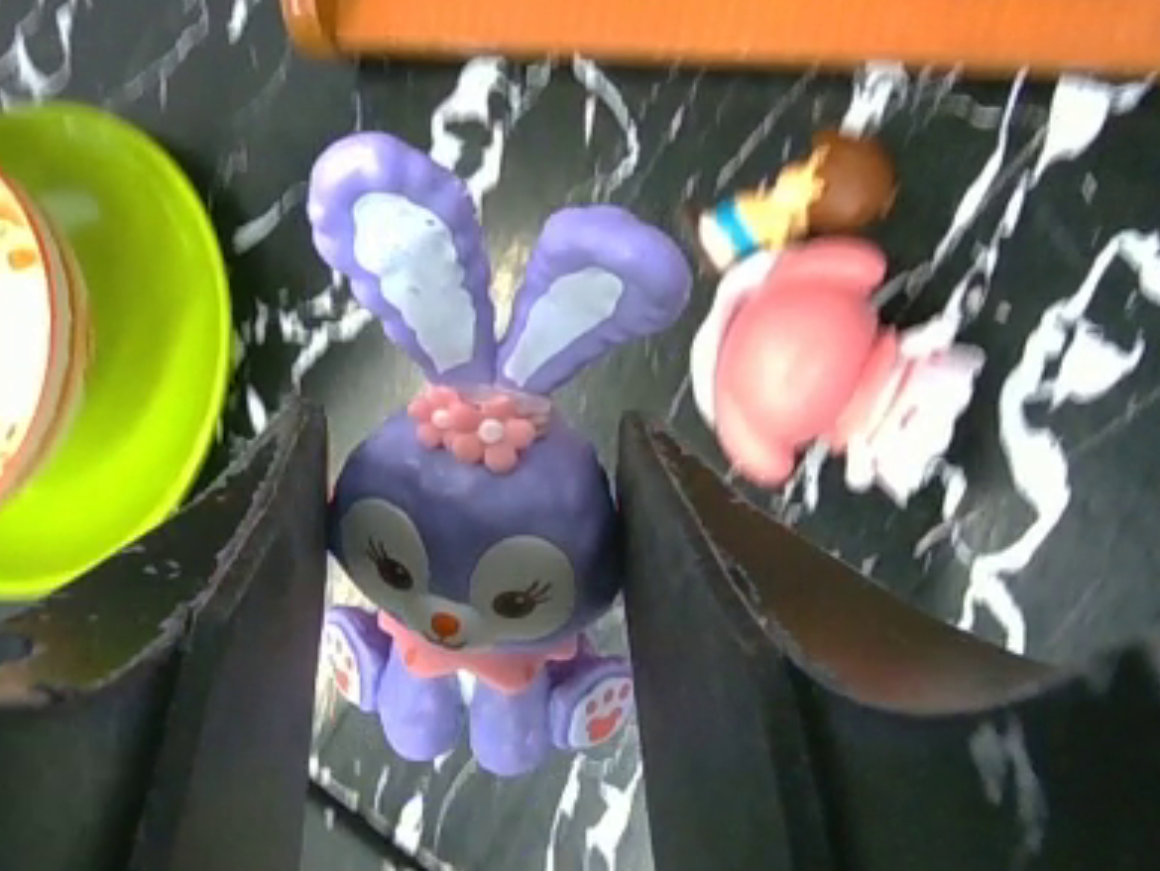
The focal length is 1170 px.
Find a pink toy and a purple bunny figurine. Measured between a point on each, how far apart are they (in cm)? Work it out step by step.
Pink toy: at (798, 364), depth ≈ 26.7 cm
Purple bunny figurine: at (474, 527), depth ≈ 12.2 cm
Difference across the image ≈ 7.3 cm
Depth difference = 26.7 - 12.2 = 14.5 cm
Distance = √(difference across the image² + depth difference²) = √(7.3² + 14.5²) = 16.2 cm
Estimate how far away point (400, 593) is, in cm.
8.8
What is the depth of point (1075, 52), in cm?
26.5
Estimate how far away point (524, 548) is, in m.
0.12
